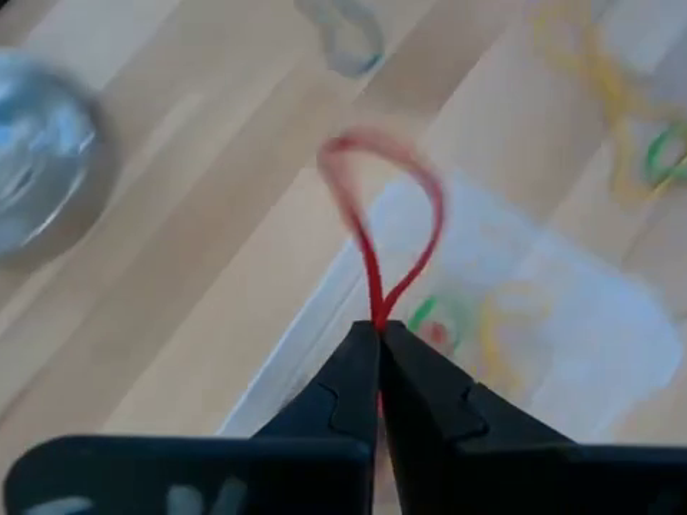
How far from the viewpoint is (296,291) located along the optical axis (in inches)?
10.93

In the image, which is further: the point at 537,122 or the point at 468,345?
the point at 537,122

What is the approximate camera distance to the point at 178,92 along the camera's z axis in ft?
0.993

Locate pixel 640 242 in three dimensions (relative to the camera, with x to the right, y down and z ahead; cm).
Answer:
(17.9, -0.9, 28.7)

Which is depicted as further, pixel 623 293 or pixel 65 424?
pixel 623 293

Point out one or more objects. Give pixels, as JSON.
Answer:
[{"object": "red rubber band", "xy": [387, 202]}]

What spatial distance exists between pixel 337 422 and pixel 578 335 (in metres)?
0.256

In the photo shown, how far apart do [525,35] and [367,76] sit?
0.361 feet

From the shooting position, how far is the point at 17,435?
0.258 meters

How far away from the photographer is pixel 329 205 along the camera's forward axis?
11.36 inches

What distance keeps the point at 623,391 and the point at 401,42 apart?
0.836 feet

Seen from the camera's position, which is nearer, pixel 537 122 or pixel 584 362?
pixel 584 362

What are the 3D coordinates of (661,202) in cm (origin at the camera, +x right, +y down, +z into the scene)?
(19.5, -3.4, 29.2)

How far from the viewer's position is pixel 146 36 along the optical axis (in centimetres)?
31.1

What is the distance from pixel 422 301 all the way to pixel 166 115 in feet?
0.667

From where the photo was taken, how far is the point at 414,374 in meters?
0.079

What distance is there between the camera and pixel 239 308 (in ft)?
0.902

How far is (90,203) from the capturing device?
272 millimetres
